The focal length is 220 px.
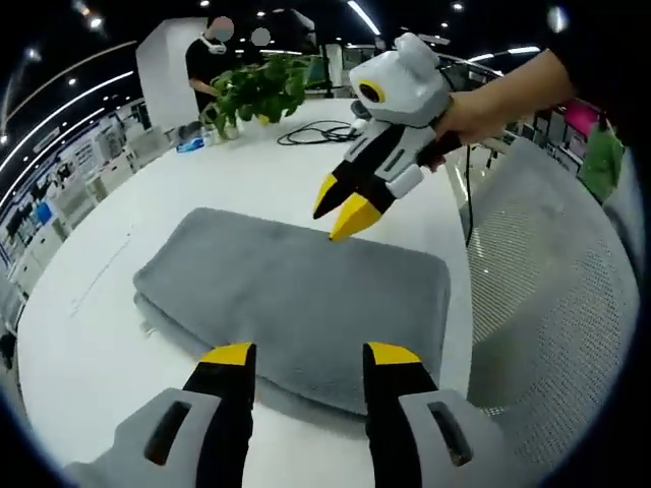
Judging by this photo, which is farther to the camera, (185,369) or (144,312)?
(144,312)

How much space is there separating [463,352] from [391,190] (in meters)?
0.17

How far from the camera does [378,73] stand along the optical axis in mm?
120

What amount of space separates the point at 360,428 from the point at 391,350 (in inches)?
3.58

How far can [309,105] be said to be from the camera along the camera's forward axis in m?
1.18

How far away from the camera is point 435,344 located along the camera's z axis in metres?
0.15

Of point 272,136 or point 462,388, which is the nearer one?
point 462,388

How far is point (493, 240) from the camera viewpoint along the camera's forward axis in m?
0.22

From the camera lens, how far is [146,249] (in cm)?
28.9

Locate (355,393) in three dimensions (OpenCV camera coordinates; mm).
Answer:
(28, 111, 134)

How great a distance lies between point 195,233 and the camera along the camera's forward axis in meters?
0.28

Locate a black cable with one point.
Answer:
(320, 132)

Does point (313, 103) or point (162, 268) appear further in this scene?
point (313, 103)

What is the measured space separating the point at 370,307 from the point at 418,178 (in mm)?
121

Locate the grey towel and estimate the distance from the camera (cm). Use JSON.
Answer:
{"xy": [295, 295], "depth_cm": 20.4}

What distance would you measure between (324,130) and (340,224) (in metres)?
0.58

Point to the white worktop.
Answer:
(92, 376)

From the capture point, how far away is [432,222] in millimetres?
282

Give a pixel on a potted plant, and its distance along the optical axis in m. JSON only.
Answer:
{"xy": [254, 92], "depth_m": 0.496}

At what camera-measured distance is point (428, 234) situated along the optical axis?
0.27 meters

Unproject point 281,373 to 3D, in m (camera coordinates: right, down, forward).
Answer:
(-0.030, 0.101, 0.150)
